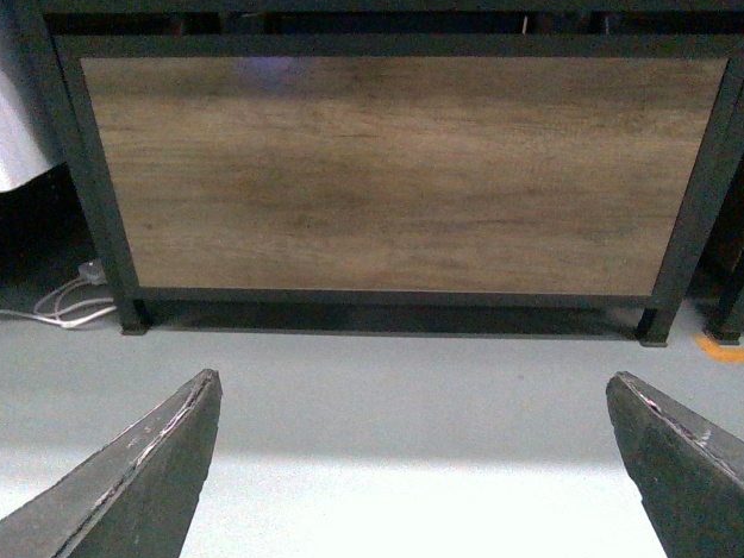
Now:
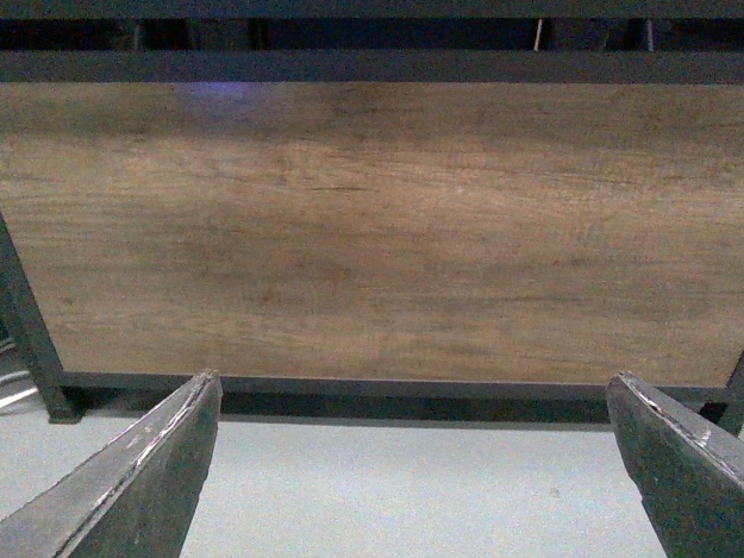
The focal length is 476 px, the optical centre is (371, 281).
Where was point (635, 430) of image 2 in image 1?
on the gripper
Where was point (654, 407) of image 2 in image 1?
on the gripper
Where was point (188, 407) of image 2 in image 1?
on the gripper
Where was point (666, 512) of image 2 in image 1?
on the gripper
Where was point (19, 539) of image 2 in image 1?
on the gripper
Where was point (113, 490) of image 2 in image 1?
on the gripper
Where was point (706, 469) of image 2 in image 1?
on the gripper
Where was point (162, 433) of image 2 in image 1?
on the gripper
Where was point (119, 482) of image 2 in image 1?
on the gripper
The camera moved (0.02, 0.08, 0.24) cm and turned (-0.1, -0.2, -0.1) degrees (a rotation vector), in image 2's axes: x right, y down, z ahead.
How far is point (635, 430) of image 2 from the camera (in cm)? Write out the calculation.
Same point in image 1: it moves with the camera, so can't triangulate
Depth ≈ 9.0 cm
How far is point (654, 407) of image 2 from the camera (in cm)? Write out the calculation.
Same point in image 1: it moves with the camera, so can't triangulate
Depth ≈ 8.5 cm
